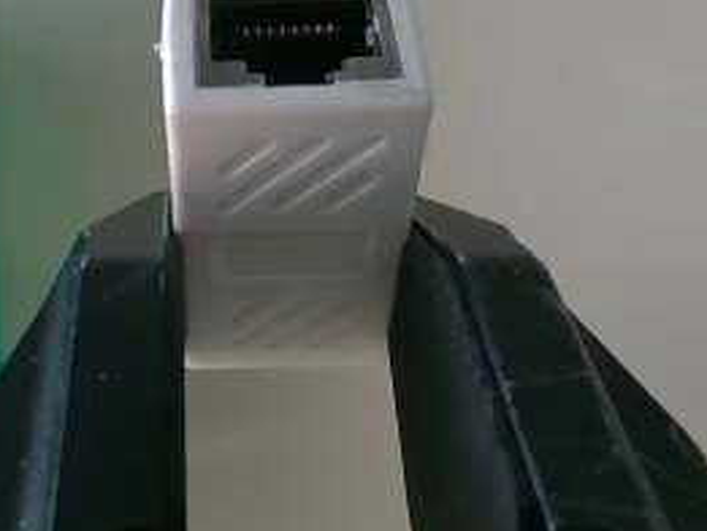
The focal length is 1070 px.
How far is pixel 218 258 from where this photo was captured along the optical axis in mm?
92

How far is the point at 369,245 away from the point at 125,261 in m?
0.022

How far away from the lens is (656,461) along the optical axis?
0.069 metres

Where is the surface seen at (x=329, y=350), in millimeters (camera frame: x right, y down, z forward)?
(-2, 8, 100)

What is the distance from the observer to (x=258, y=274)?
0.306 ft

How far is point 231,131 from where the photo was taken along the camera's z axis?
8.2 centimetres

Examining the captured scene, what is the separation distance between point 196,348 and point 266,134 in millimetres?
25

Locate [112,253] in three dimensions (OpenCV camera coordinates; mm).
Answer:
(-19, -1, 83)

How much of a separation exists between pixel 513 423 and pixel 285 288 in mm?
32

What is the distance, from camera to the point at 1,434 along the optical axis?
0.066 m

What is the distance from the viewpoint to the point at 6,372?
0.230 ft

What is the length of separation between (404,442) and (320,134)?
28mm

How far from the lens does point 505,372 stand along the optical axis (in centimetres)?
7.2

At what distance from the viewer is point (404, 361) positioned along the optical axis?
0.094 m

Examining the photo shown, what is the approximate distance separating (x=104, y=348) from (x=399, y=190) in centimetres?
2.9

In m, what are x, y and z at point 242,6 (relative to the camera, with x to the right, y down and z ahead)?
(-0.009, -0.021, 0.086)

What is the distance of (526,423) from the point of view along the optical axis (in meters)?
0.068
